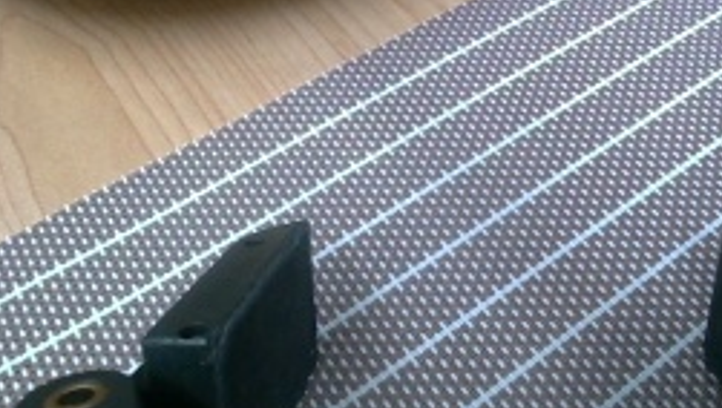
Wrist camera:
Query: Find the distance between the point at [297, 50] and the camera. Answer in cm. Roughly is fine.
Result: Around 14cm.
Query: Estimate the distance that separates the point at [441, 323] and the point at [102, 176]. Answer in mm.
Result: Around 74mm.
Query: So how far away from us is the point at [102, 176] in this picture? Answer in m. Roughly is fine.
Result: Around 0.13m.
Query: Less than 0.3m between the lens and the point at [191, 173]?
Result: Yes.
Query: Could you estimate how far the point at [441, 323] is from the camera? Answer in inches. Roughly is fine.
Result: Around 4in.
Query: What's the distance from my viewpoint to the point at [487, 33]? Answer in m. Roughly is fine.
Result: Around 0.14m.
